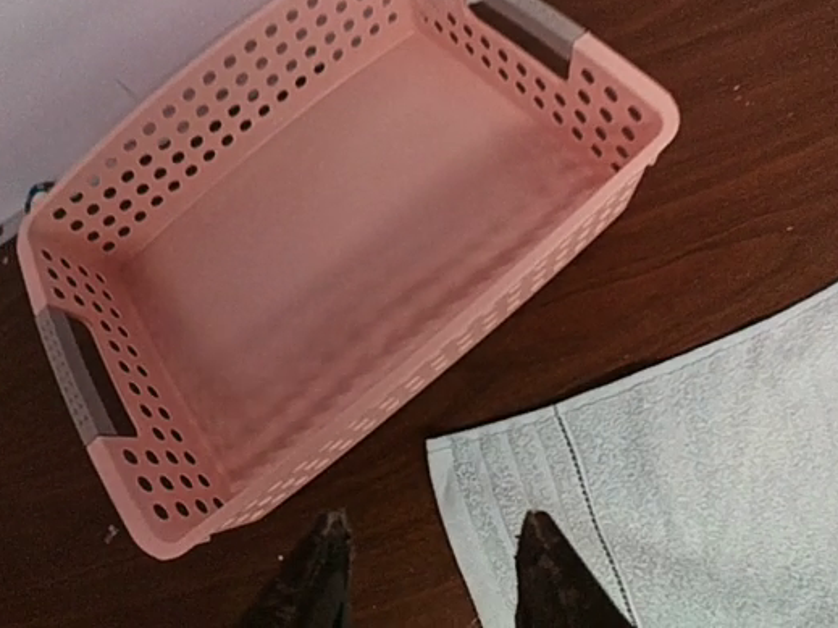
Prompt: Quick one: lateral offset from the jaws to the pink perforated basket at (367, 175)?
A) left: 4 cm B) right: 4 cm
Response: A

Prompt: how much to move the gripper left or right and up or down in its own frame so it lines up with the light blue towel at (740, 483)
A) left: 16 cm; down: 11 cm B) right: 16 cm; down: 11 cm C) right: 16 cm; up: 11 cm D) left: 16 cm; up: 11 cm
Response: B

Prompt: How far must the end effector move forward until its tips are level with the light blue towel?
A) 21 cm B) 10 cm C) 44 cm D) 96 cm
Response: B

